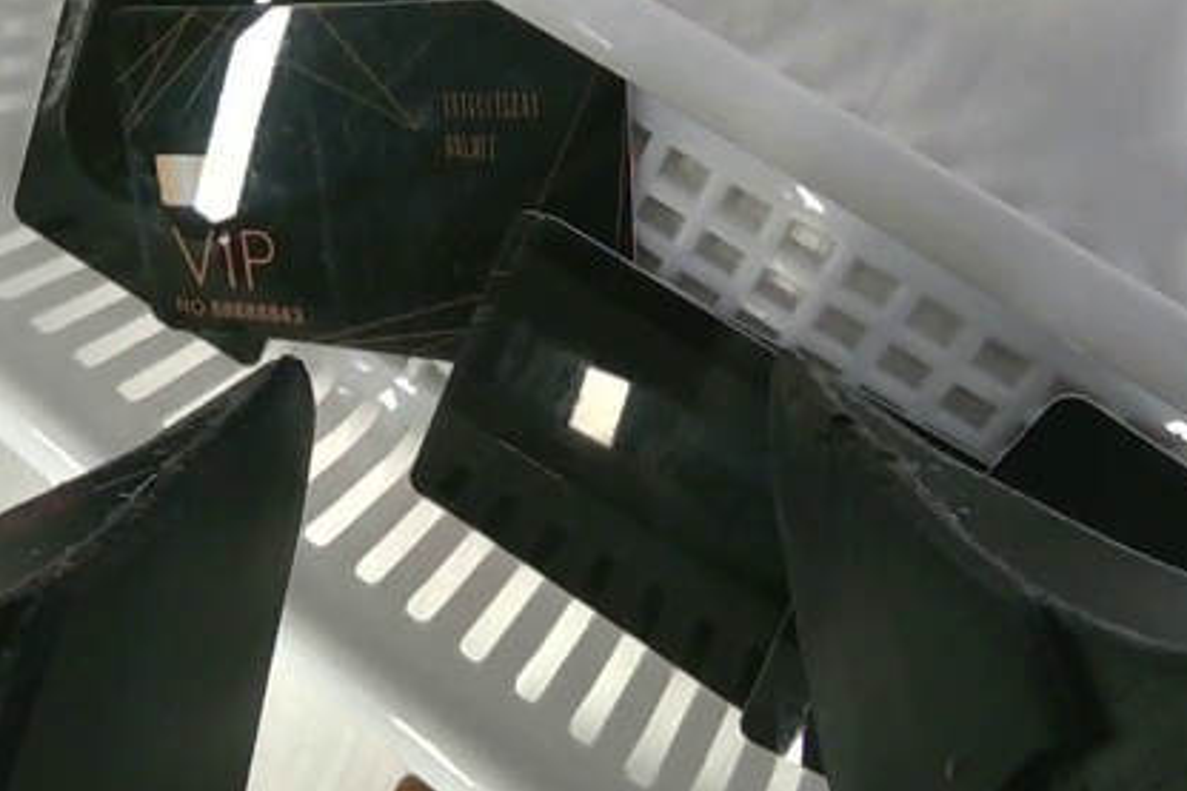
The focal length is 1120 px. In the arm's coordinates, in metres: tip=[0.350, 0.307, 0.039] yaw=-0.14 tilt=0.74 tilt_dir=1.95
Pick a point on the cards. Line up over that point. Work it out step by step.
Cards: at (343, 178)
Going straight down, the gripper lands at: (584, 347)
Offset right in the image ≈ -0.040 m
Offset up in the image ≈ 0.021 m
Image right, in the arm's axes = (cos(yaw), sin(yaw)) = (cos(-0.14), sin(-0.14)) = (0.990, -0.140)
Image up, in the arm's axes = (-sin(yaw), cos(yaw)) = (0.140, 0.990)
Move = offset right × image right + offset up × image up = -0.040 × (0.990, -0.140) + 0.021 × (0.140, 0.990) = (-0.037, 0.026) m
Target = tip + move = (0.350, 0.307) + (-0.037, 0.026) = (0.313, 0.333) m
Length of the move = √((-0.037)² + 0.026²) = 0.045 m
Lined up before moving (within 0.02 m)? 0.045 ≥ 0.02, so no
